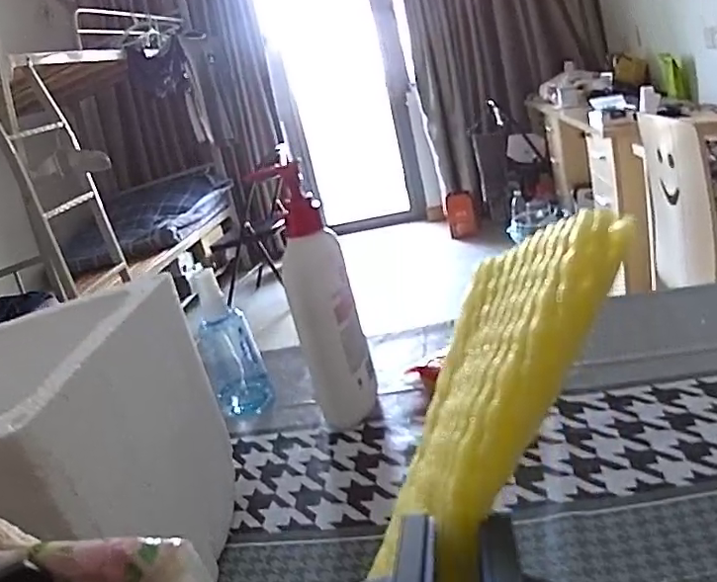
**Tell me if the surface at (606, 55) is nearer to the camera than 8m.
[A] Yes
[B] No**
A

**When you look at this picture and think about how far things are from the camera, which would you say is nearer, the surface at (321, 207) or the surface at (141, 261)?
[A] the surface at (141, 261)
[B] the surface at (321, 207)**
A

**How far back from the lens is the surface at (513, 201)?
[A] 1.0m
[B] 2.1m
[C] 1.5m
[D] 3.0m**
D

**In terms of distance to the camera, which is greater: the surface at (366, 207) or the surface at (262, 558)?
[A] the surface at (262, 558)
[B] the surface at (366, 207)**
B

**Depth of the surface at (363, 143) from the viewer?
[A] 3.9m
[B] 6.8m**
A

